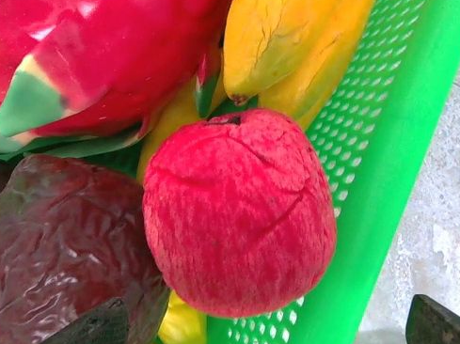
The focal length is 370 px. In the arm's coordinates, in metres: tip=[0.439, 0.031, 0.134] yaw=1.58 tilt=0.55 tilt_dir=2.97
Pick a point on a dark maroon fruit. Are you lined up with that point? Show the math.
Dark maroon fruit: pixel (51, 257)
Where the gripper would land: (263, 305)
Error right in the image ≈ -0.065 m
Error up in the image ≈ 0.014 m
Image right, in the arm's axes = (cos(yaw), sin(yaw)) = (cos(1.58), sin(1.58)) = (-0.009, 1.000)
Image up, in the arm's axes = (-sin(yaw), cos(yaw)) = (-1.000, -0.009)
Move = error right × image right + error up × image up = -0.065 × (-0.009, 1.000) + 0.014 × (-1.000, -0.009) = (-0.013, -0.065) m
New position = tip + move = (0.439, 0.031) + (-0.013, -0.065) = (0.426, -0.034) m
Length of the move = √((-0.013)² + (-0.065)²) = 0.066 m
Lined up (within 0.02 m)? 0.066 ≥ 0.02, so no
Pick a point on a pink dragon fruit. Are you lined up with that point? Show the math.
Pink dragon fruit: pixel (79, 40)
Where the gripper would land: (263, 305)
Error right in the image ≈ -0.057 m
Error up in the image ≈ 0.081 m
Image right, in the arm's axes = (cos(yaw), sin(yaw)) = (cos(1.58), sin(1.58)) = (-0.009, 1.000)
Image up, in the arm's axes = (-sin(yaw), cos(yaw)) = (-1.000, -0.009)
Move = error right × image right + error up × image up = -0.057 × (-0.009, 1.000) + 0.081 × (-1.000, -0.009) = (-0.080, -0.058) m
New position = tip + move = (0.439, 0.031) + (-0.080, -0.058) = (0.359, -0.027) m
Length of the move = √((-0.080)² + (-0.058)²) = 0.099 m
Lined up (within 0.02 m)? 0.099 ≥ 0.02, so no
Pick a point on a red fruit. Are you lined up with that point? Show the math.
Red fruit: pixel (239, 211)
Where the gripper would land: (263, 305)
Error right in the image ≈ -0.008 m
Error up in the image ≈ 0.027 m
Image right, in the arm's axes = (cos(yaw), sin(yaw)) = (cos(1.58), sin(1.58)) = (-0.009, 1.000)
Image up, in the arm's axes = (-sin(yaw), cos(yaw)) = (-1.000, -0.009)
Move = error right × image right + error up × image up = -0.008 × (-0.009, 1.000) + 0.027 × (-1.000, -0.009) = (-0.027, -0.008) m
New position = tip + move = (0.439, 0.031) + (-0.027, -0.008) = (0.412, 0.023) m
Length of the move = √((-0.027)² + (-0.008)²) = 0.028 m
Lined up (within 0.02 m)? 0.028 ≥ 0.02, so no
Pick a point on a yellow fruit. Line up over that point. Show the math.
Yellow fruit: pixel (294, 22)
Where the gripper would land: (263, 305)
Error right in the image ≈ 0.011 m
Error up in the image ≈ 0.088 m
Image right, in the arm's axes = (cos(yaw), sin(yaw)) = (cos(1.58), sin(1.58)) = (-0.009, 1.000)
Image up, in the arm's axes = (-sin(yaw), cos(yaw)) = (-1.000, -0.009)
Move = error right × image right + error up × image up = 0.011 × (-0.009, 1.000) + 0.088 × (-1.000, -0.009) = (-0.088, 0.010) m
New position = tip + move = (0.439, 0.031) + (-0.088, 0.010) = (0.351, 0.041) m
Length of the move = √((-0.088)² + 0.010²) = 0.089 m
Lined up to begin with (within 0.02 m)? 0.089 ≥ 0.02, so no
